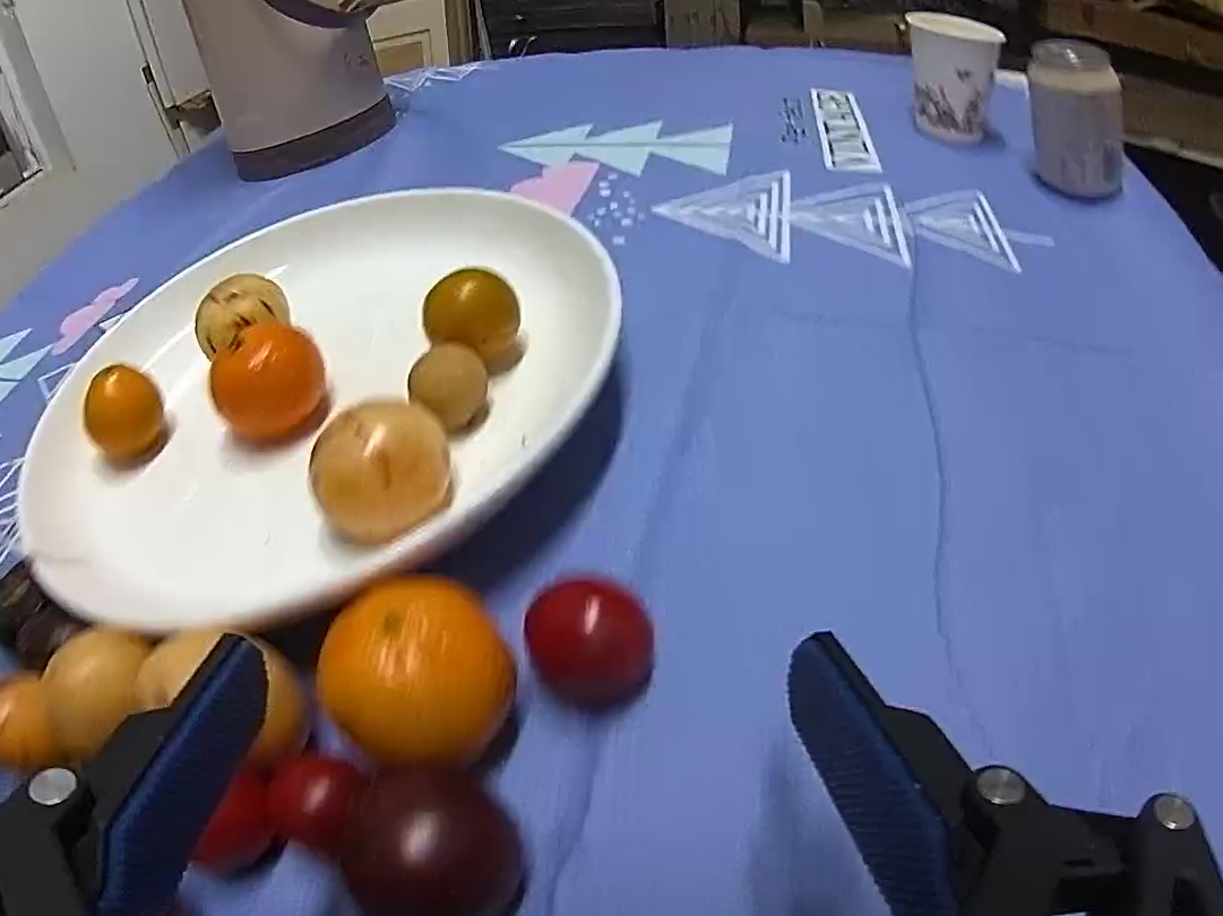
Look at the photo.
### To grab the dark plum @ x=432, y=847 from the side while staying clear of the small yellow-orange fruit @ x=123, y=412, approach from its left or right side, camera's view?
Right.

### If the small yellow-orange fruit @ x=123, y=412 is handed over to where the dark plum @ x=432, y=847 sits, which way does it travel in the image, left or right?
Right.

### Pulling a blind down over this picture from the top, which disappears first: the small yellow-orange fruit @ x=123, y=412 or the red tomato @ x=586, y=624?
The small yellow-orange fruit.

